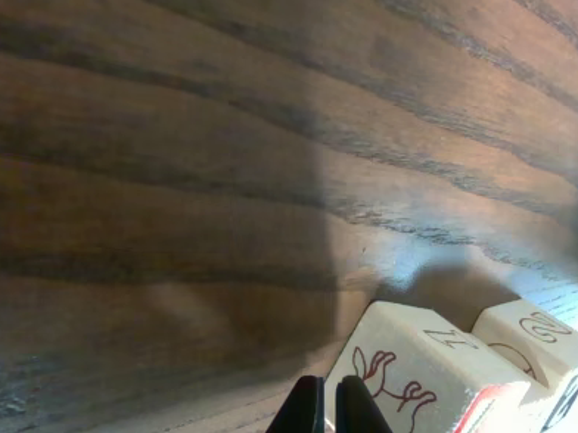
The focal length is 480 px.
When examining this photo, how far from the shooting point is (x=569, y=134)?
130 millimetres

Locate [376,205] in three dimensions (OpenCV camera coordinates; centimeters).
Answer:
(1.7, -0.2, 9.3)

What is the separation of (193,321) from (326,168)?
0.108 feet

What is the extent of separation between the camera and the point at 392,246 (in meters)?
0.101

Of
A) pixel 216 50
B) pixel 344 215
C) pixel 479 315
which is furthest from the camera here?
pixel 479 315

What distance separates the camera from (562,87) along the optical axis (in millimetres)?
116

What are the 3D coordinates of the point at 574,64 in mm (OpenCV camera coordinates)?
(71, -38, 114)

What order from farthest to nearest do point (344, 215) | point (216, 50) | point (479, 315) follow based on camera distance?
point (479, 315) > point (344, 215) > point (216, 50)

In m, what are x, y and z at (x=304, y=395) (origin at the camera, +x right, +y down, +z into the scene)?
(0.003, 0.031, 0.081)

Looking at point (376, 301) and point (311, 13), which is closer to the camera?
point (311, 13)

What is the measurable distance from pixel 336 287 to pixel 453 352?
2.6 centimetres

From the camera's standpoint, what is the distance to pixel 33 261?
59 millimetres

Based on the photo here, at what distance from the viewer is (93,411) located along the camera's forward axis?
0.243 ft

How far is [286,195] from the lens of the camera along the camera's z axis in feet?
0.255

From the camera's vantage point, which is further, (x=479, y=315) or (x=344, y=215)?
(x=479, y=315)

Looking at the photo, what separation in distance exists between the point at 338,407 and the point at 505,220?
7.6 centimetres

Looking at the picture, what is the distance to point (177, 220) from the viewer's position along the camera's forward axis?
0.222ft

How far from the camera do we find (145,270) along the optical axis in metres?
0.068

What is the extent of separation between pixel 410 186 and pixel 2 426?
78mm

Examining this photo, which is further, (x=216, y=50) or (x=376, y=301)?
(x=376, y=301)

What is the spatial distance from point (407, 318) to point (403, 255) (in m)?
0.014

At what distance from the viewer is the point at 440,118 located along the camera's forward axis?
0.304 feet

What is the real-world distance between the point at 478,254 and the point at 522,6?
64 millimetres
